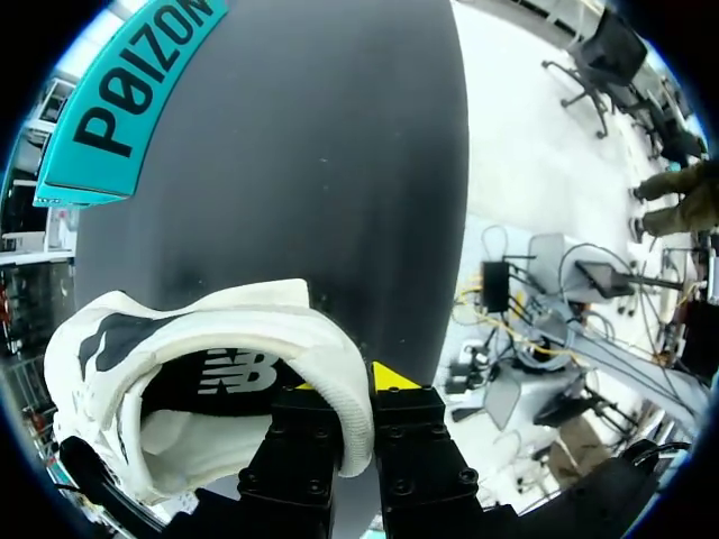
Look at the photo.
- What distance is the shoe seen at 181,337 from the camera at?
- 64 millimetres
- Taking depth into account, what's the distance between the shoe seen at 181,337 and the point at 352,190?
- 158 millimetres
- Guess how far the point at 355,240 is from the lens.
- 184 millimetres
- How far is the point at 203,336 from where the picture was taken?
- 67 millimetres
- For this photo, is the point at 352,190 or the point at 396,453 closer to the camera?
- the point at 396,453
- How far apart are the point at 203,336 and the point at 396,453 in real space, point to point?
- 75 millimetres
